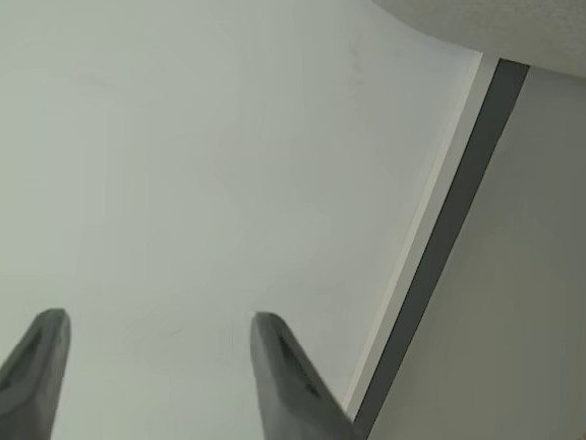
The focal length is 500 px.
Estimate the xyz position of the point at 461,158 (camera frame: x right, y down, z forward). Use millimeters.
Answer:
(199, -72, 689)

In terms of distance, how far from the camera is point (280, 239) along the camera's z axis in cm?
66.6

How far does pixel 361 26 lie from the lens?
1.928ft

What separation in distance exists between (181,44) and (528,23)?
0.346 m

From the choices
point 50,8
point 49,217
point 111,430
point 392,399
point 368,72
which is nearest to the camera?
point 50,8

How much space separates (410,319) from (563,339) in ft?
0.758

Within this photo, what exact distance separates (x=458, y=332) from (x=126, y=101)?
529 millimetres

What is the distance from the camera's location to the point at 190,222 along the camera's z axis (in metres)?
0.610

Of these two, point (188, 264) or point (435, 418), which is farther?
point (435, 418)

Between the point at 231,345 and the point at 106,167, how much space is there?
0.321m

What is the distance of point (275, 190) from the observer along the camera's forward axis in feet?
2.075

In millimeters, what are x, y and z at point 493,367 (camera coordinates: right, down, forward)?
(245, 184, 669)

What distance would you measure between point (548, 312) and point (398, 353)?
26.0 centimetres

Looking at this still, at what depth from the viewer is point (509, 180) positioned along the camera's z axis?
0.684 meters

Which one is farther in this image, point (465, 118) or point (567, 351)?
point (465, 118)

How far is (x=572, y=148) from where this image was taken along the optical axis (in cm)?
61.2

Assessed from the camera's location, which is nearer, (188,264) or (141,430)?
(188,264)

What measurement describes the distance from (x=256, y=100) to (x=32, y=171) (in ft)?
0.858

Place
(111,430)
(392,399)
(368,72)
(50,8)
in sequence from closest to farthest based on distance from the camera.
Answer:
(50,8)
(368,72)
(111,430)
(392,399)

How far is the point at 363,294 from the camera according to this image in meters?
0.754

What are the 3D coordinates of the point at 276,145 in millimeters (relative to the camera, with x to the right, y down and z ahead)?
(-22, -86, 609)

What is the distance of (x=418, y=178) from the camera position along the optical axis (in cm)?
69.6

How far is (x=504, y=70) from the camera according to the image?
660mm
